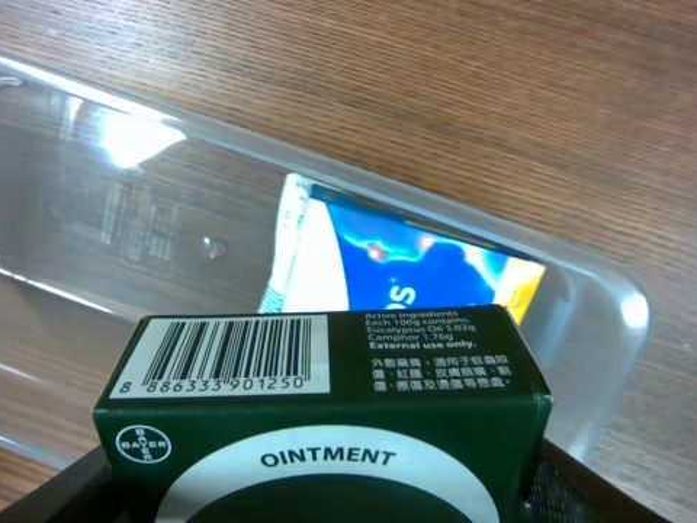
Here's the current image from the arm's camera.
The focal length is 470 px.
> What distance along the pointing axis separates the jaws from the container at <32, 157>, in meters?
about 0.173 m
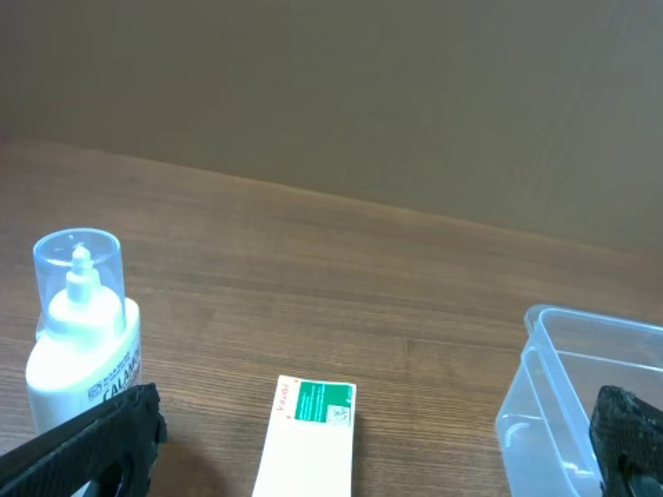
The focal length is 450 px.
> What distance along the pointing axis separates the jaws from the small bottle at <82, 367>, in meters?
about 0.073 m
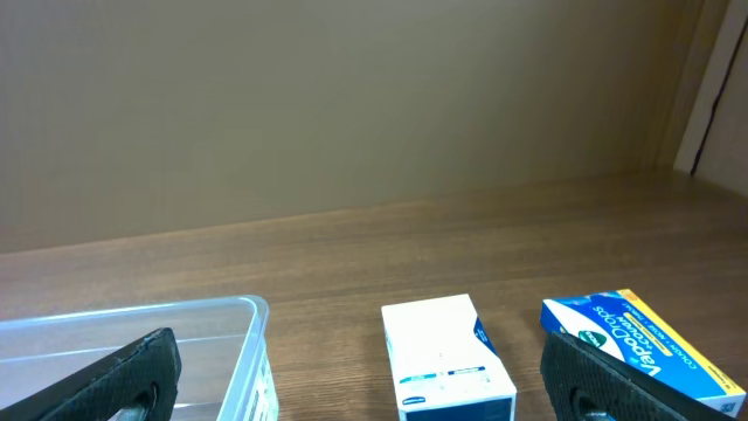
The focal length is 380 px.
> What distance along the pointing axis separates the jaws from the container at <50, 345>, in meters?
about 0.138 m
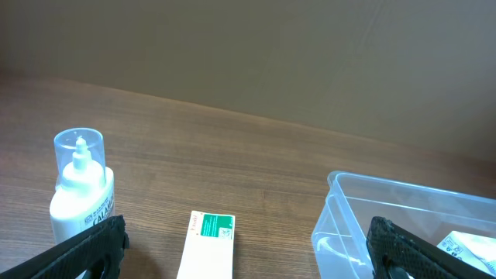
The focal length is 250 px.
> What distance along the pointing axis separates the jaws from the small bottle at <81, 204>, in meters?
about 0.075 m
